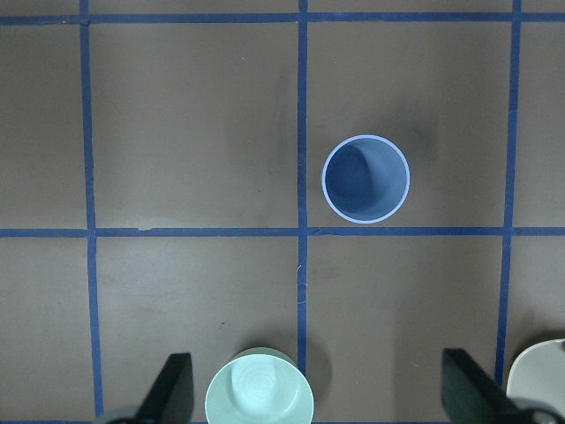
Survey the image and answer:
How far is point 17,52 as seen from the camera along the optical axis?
0.46m

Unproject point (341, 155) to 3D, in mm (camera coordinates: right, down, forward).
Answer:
(64, -64, 463)

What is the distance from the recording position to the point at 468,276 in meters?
0.48

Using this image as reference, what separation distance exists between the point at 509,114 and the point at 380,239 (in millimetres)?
201

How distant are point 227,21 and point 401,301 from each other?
14.75 inches

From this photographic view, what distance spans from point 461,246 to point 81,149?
0.45 meters

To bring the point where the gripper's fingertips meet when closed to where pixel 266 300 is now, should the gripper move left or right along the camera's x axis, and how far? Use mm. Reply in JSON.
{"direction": "left", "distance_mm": 33}

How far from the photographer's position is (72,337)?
491 mm

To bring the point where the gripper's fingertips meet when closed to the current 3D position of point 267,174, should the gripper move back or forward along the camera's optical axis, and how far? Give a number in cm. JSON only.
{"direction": "forward", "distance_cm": 30.9}

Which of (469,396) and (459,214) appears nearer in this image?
(469,396)

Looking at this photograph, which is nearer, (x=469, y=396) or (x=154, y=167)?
(x=469, y=396)

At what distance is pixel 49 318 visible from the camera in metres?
0.49

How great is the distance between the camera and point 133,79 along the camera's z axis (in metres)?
0.46

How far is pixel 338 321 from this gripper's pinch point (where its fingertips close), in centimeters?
33.8

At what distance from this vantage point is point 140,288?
0.48 metres

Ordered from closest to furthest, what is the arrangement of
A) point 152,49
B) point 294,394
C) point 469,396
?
point 469,396 → point 152,49 → point 294,394

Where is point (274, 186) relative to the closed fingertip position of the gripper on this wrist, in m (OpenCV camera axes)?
(-0.022, -0.087, 0.311)

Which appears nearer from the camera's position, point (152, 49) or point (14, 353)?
point (152, 49)

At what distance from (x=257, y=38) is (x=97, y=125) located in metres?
0.20

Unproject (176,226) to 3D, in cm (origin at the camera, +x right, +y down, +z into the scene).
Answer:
(-12.5, 1.7, 47.6)

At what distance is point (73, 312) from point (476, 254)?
479 millimetres

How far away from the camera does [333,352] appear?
1.609 feet

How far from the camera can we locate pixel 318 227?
0.48 metres

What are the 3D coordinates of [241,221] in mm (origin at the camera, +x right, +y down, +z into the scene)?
(-50, 11, 475)

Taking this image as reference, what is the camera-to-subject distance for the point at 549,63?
45.4 centimetres

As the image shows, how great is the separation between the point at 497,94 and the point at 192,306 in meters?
0.42

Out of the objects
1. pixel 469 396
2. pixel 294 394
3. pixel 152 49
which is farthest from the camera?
pixel 294 394
